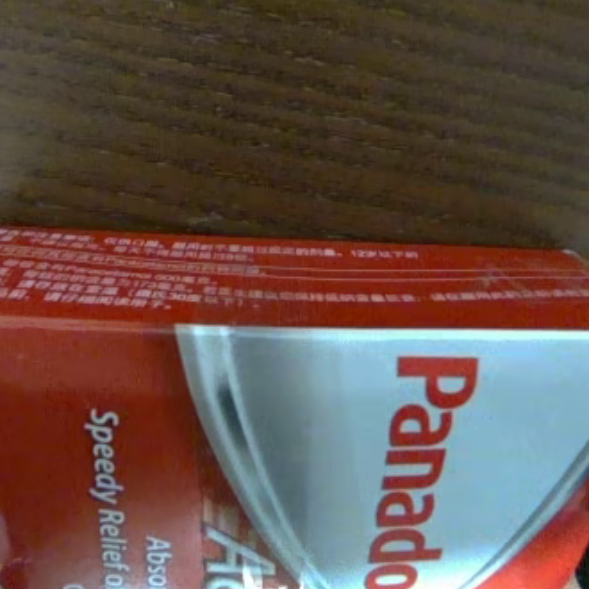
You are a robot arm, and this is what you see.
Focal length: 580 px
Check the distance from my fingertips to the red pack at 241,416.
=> 40 millimetres
